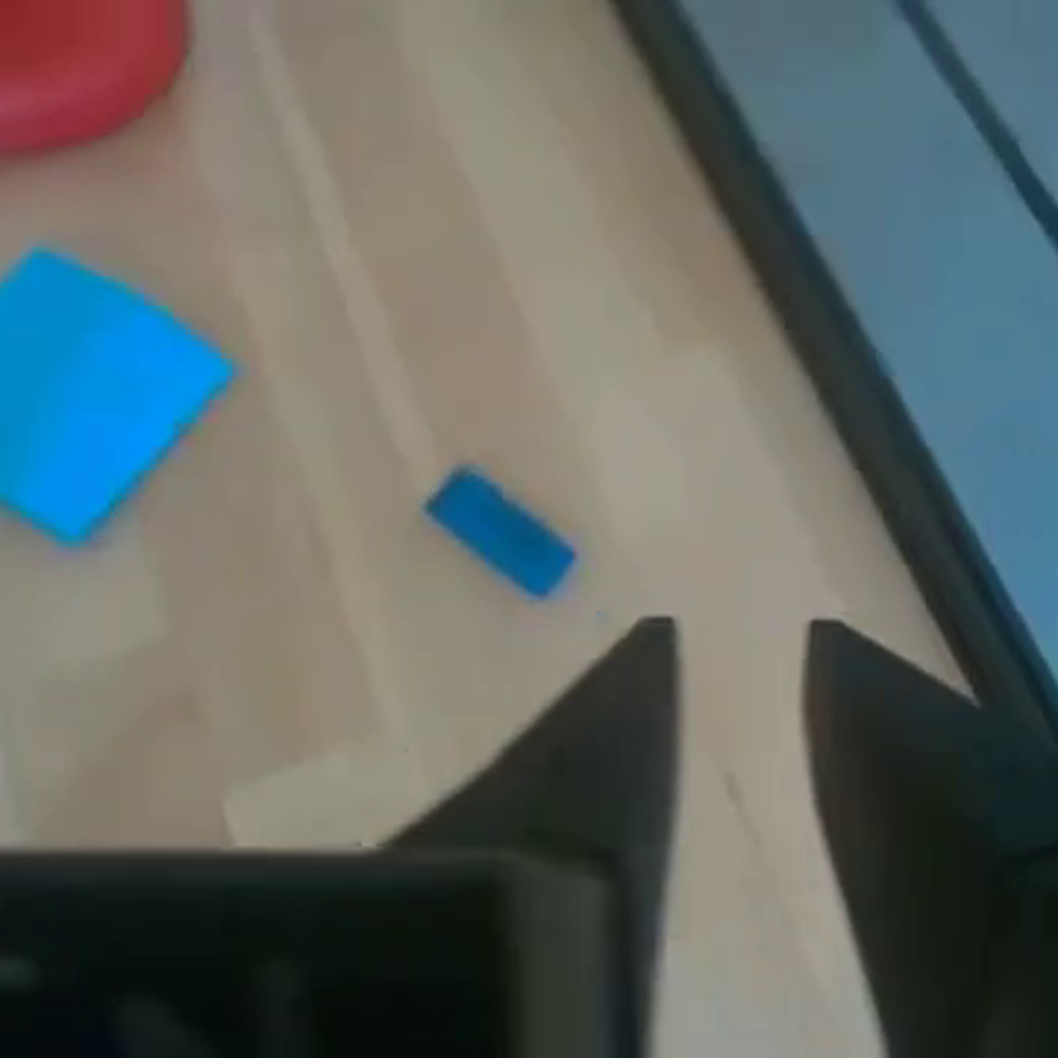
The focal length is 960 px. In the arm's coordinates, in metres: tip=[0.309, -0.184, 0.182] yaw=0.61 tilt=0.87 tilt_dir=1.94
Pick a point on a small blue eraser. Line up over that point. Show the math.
Small blue eraser: pixel (489, 524)
Spot straight below the gripper: (493, 890)
Offset right in the picture ≈ -0.011 m
Offset up in the picture ≈ 0.114 m
Picture right, in the arm's axes = (cos(yaw), sin(yaw)) = (cos(0.61), sin(0.61)) = (0.820, 0.573)
Picture up, in the arm's axes = (-sin(yaw), cos(yaw)) = (-0.573, 0.820)
Move = offset right * picture right + offset up * picture up = -0.011 * (0.820, 0.573) + 0.114 * (-0.573, 0.820) = (-0.074, 0.087) m
New position = tip + move = (0.309, -0.184) + (-0.074, 0.087) = (0.235, -0.097) m
Distance to move = sqrt((-0.074)^2 + 0.087^2) = 0.114 m
Lined up before moving (within 0.02 m)? 0.114 >= 0.02, so no
